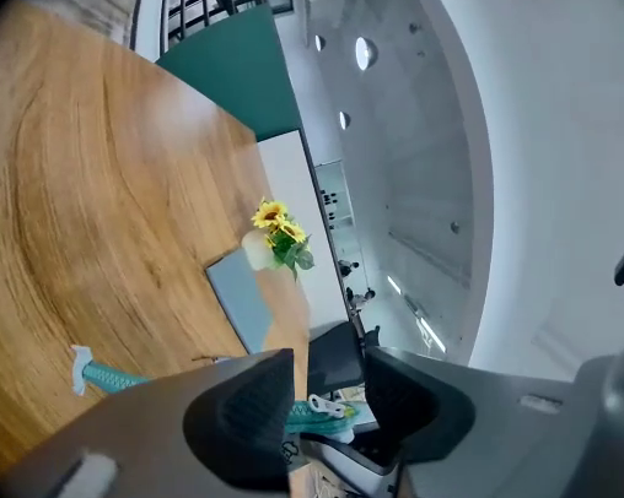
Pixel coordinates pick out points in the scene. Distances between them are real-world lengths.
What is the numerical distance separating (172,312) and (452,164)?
3.71 meters

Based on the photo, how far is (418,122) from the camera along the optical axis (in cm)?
295.0

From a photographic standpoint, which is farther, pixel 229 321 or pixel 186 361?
pixel 229 321

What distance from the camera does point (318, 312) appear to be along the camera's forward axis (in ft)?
3.51

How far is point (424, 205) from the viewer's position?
3.62m

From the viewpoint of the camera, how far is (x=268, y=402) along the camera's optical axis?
0.07 meters

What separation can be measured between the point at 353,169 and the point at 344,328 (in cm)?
499.2

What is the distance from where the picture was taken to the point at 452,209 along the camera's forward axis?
2.78 m

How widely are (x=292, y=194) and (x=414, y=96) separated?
394.2cm

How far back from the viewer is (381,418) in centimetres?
6.7

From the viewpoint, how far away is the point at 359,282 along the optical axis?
5834 mm

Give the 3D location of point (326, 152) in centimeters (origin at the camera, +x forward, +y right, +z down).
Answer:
(507.7, 36.7, -282.3)

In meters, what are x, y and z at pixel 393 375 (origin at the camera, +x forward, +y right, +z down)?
(0.065, 0.034, 0.055)

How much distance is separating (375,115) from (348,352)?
5759 mm

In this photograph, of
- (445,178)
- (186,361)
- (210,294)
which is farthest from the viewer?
(445,178)

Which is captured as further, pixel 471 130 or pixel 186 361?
pixel 471 130

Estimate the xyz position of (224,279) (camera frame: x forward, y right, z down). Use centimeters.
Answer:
(34.6, -17.2, 5.7)

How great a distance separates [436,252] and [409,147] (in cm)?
243.8

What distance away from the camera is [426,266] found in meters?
4.06

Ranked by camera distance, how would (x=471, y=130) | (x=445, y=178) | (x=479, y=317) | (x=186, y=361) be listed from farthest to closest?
(x=445, y=178)
(x=479, y=317)
(x=471, y=130)
(x=186, y=361)

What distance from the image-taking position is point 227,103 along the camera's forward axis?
71.4cm

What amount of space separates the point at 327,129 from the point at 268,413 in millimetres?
5944

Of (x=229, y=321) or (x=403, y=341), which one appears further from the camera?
(x=403, y=341)
